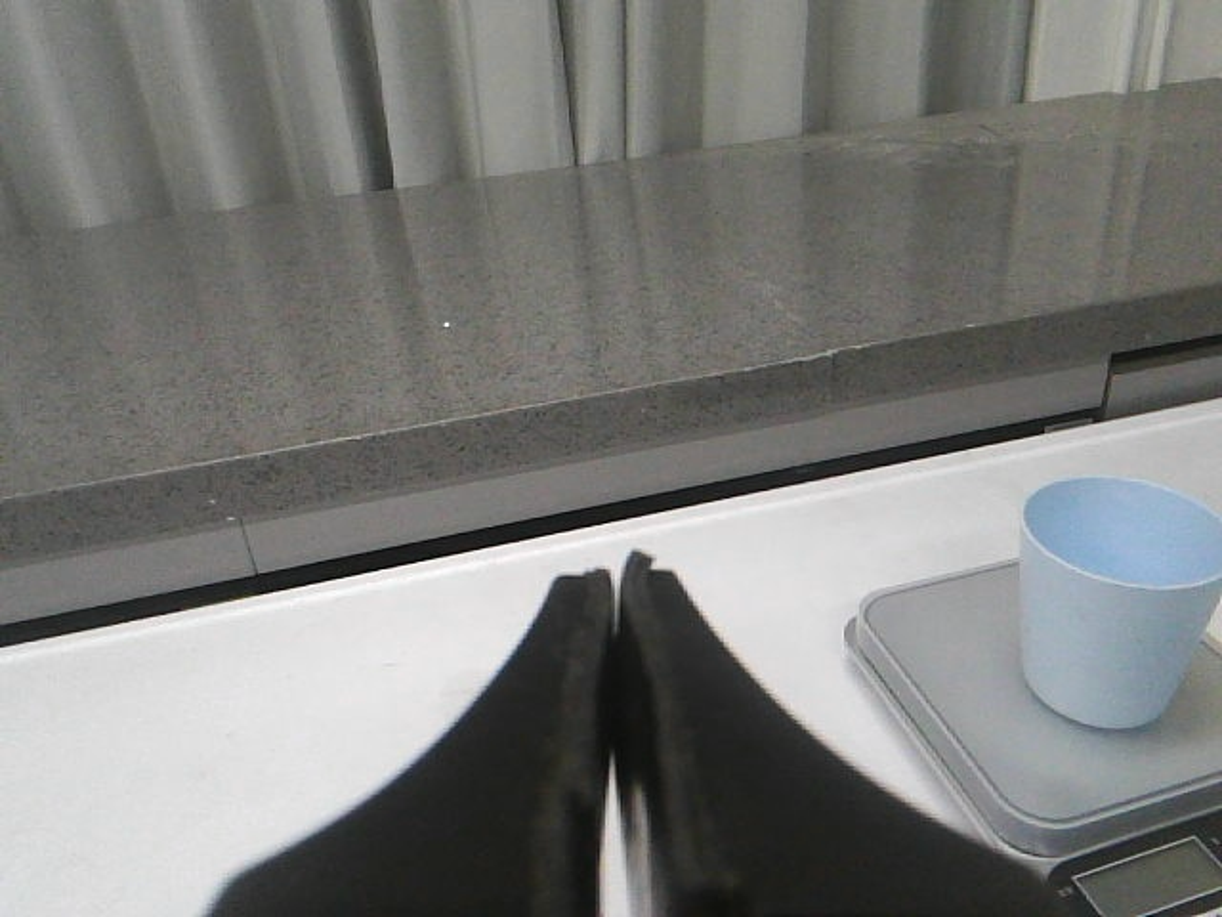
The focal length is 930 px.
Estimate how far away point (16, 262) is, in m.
0.95
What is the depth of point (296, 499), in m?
0.55
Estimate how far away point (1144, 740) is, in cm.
38.1
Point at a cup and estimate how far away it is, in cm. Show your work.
Pixel: (1117, 602)
Endpoints: (1120, 478), (1120, 728)
Apparent span = 728 − 478 = 250 px
Physical span ≈ 10.1 cm
Depth = focal length × physical span / apparent span = 930 × 10.1 / 250 = 37.6 cm
